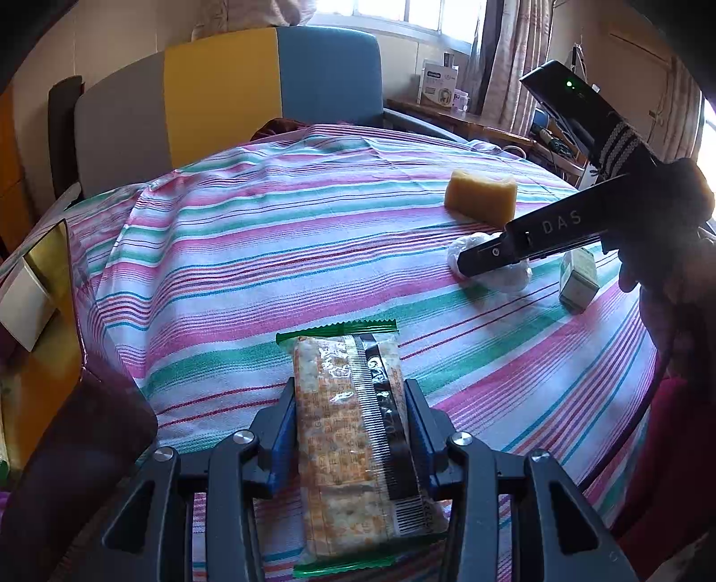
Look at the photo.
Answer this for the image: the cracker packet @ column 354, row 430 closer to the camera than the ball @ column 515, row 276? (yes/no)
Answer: Yes.
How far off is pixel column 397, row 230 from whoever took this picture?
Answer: Estimated at 22.6 cm.
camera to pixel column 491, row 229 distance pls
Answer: 25.2 cm or so.
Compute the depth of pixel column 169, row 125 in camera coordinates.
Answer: Estimated at 55.8 cm.
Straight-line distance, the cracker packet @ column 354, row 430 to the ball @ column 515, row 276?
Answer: roughly 14.8 cm
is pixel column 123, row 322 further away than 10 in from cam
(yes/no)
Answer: No.
